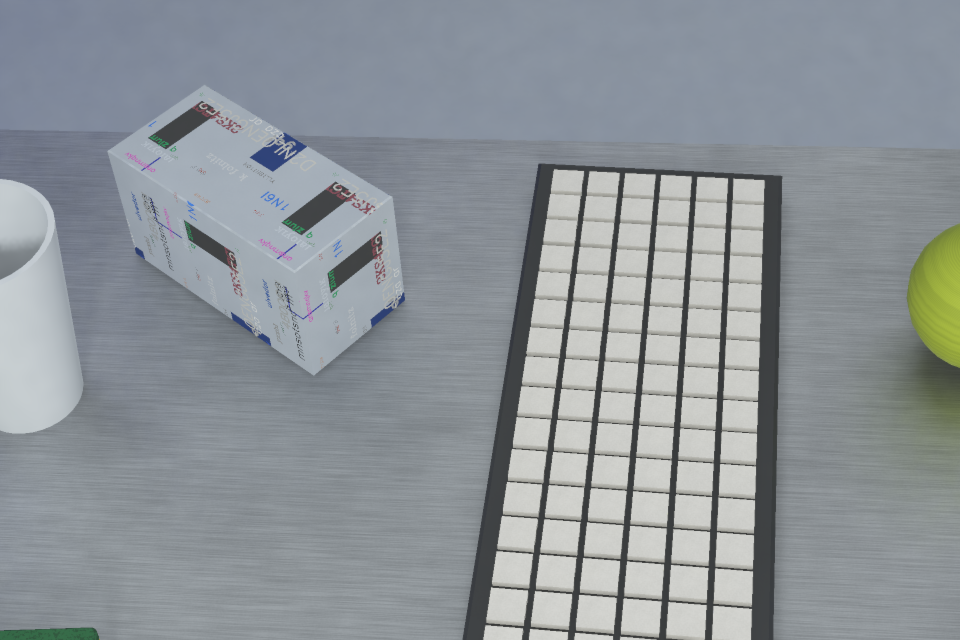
What's the spatial distance between the surface at column 642, row 130 and the box @ column 260, row 226?
=> About 1.42 m
In the actual world, the surface at column 541, row 251 is how far from the surface at column 812, row 2?
=> About 1.58 m
Pick the nearer of the surface at column 812, row 2 and the surface at column 541, row 251.
=> The surface at column 541, row 251
Give me the range from the camera to the box @ column 260, row 226.
=> About 0.82 m
Please report the distance between the lens and the surface at column 613, row 9.
=> About 2.36 m
